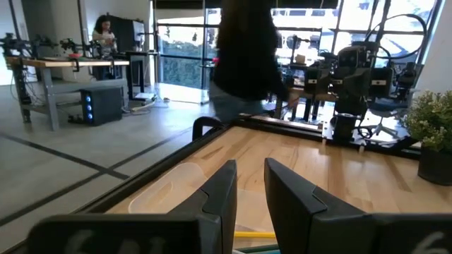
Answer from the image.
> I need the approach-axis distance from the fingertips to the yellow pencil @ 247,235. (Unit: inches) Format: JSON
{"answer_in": 6.3}
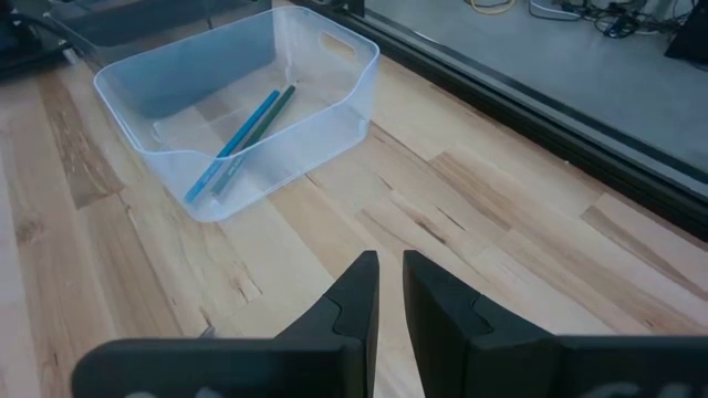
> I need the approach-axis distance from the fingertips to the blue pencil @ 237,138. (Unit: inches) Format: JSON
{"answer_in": 9.2}
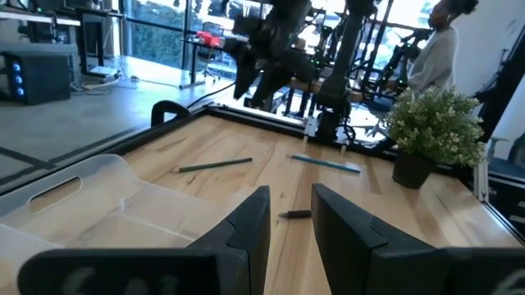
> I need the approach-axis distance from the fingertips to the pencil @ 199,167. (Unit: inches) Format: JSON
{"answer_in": 14.2}
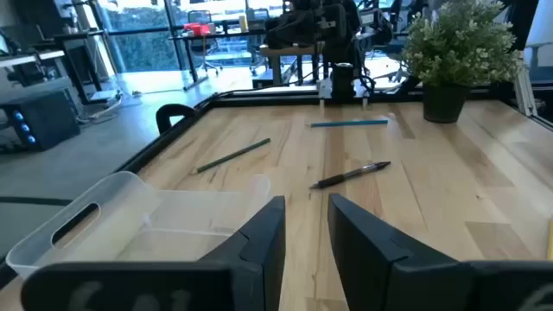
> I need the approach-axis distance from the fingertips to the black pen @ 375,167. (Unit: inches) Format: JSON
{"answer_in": 12.2}
